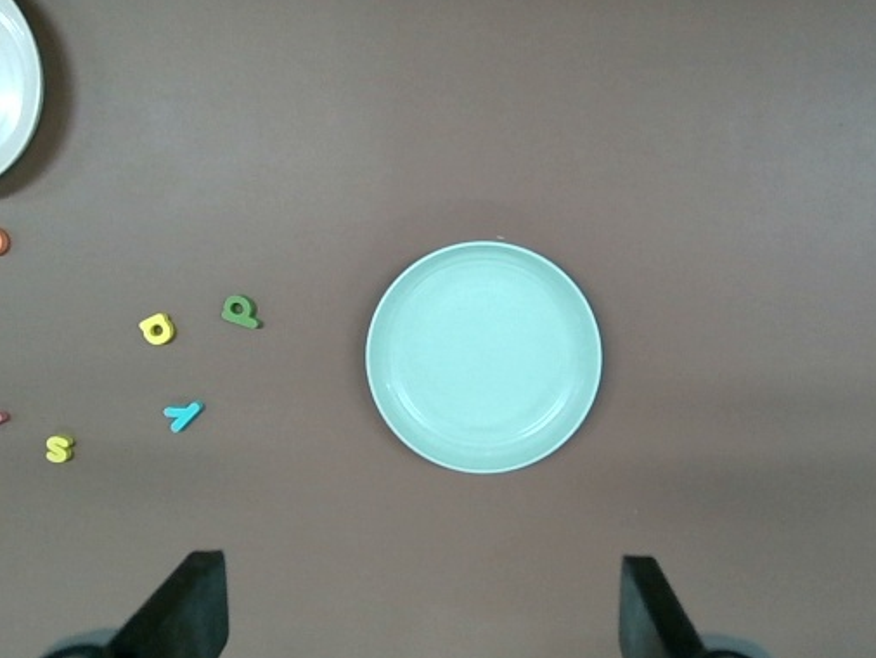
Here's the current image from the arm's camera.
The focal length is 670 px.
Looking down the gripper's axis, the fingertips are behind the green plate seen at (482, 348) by 422 mm.
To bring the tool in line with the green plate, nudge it right.
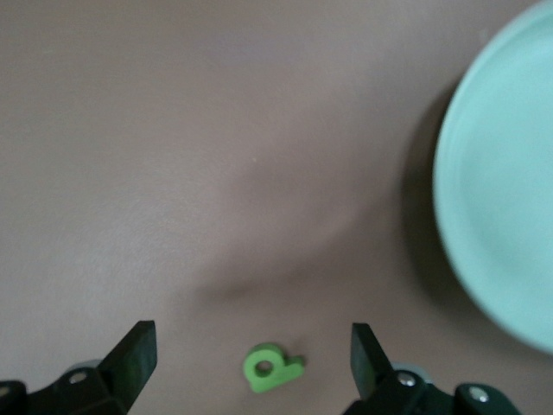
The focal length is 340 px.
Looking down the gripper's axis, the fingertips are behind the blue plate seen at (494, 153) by 43 mm.
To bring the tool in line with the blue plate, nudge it right.
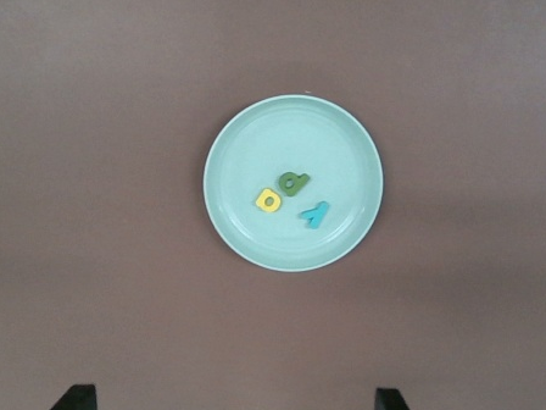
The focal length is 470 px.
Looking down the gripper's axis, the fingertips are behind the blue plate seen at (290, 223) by 395 mm.
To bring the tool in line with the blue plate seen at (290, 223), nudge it right.
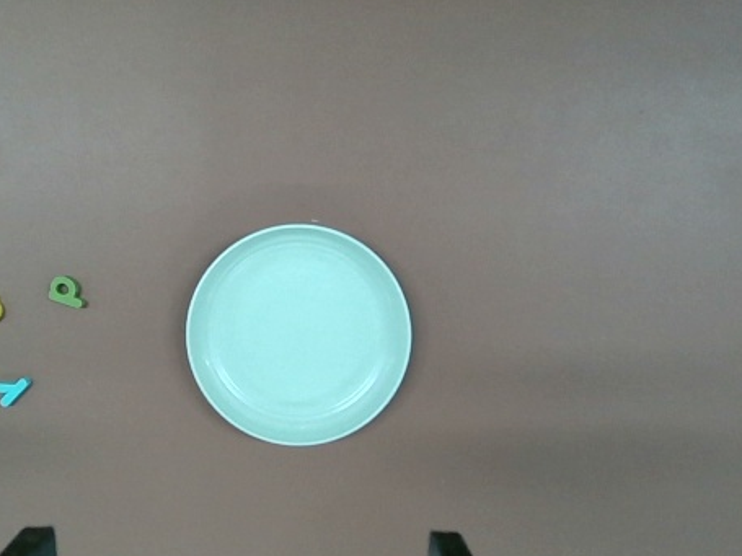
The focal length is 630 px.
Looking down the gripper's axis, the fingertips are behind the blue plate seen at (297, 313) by 414 mm.
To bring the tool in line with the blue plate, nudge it right.
